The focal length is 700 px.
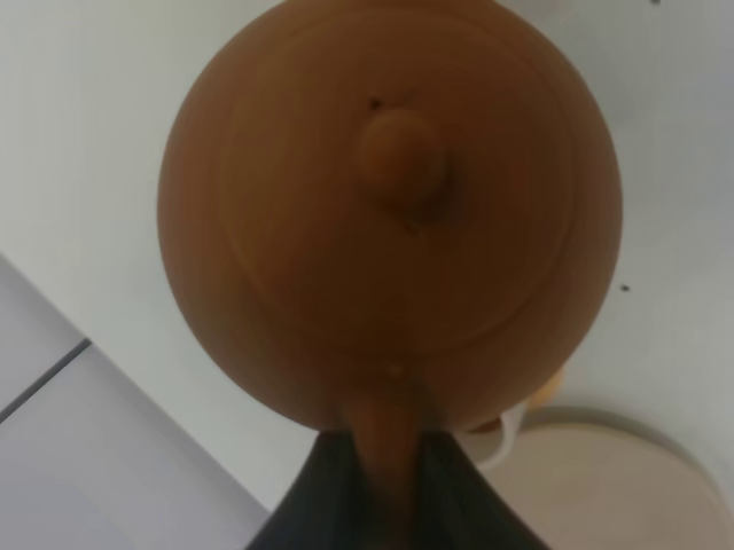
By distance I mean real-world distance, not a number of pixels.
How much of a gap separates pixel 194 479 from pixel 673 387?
0.265m

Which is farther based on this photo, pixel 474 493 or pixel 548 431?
pixel 548 431

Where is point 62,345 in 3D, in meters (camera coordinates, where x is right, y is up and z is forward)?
(-0.173, -0.042, 0.402)

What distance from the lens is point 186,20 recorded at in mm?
253

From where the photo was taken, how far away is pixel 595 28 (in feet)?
0.652

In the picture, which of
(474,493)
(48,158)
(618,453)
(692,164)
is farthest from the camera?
(48,158)

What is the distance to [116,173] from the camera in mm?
317

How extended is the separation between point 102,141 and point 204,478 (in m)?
0.203

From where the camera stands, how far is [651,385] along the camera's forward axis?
0.270 meters

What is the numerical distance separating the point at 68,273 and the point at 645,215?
0.286 meters

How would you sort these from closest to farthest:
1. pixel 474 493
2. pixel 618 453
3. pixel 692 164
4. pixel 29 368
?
pixel 474 493, pixel 692 164, pixel 618 453, pixel 29 368

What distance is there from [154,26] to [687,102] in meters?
0.185

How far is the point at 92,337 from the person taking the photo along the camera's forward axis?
0.390 m

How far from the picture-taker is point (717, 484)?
0.280m

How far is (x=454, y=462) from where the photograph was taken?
0.091 m

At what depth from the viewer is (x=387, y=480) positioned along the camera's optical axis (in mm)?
97

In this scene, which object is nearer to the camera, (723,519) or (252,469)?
(723,519)

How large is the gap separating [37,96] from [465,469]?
0.941 ft

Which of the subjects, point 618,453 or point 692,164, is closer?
point 692,164

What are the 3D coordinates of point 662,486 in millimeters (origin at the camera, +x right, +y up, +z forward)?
(119, -86, 282)

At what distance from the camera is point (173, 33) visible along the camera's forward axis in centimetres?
25.9

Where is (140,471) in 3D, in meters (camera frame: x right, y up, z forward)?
(-0.126, -0.112, 0.395)

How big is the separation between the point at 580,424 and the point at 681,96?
140 millimetres
